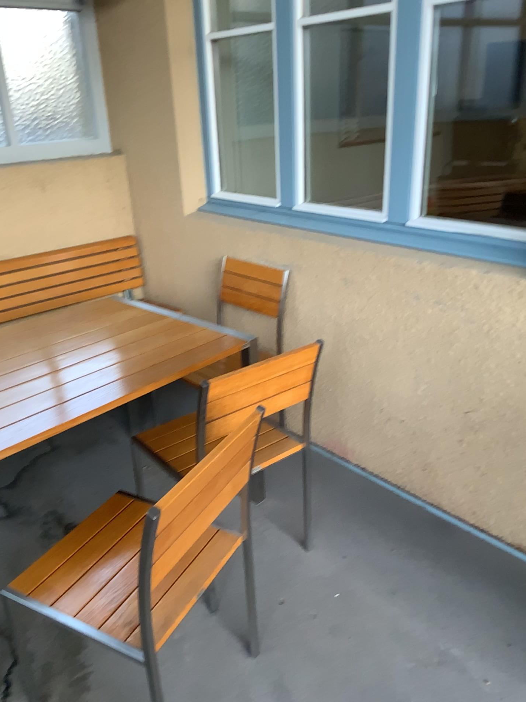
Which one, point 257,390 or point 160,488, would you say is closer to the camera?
point 257,390

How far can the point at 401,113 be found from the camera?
215 centimetres

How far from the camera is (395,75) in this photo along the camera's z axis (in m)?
2.11

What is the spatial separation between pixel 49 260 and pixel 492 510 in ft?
8.18

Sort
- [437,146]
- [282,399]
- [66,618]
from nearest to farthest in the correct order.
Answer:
[66,618] < [282,399] < [437,146]

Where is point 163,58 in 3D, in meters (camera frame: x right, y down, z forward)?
(-0.49, -1.44, 2.87)

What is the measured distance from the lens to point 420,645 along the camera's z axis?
5.88 ft

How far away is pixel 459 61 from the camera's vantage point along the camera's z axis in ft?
15.3

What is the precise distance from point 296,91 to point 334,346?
1.13 meters

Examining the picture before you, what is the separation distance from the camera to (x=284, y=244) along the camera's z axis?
8.56 ft

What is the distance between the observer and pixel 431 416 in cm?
224

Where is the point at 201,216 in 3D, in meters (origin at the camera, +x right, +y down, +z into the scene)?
(-0.31, -0.69, 3.01)

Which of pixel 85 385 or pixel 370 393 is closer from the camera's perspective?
pixel 85 385

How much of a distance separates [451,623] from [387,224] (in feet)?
4.73

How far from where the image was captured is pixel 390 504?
7.92ft

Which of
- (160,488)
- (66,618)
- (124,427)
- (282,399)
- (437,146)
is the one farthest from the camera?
(437,146)

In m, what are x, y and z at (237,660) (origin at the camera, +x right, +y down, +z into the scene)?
(-0.08, 0.92, 1.77)

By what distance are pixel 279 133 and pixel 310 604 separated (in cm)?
198

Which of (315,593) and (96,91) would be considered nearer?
(315,593)

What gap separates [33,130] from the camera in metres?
3.16

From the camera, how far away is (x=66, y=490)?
259 cm

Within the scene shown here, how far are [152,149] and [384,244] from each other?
5.07ft

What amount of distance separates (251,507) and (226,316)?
981mm
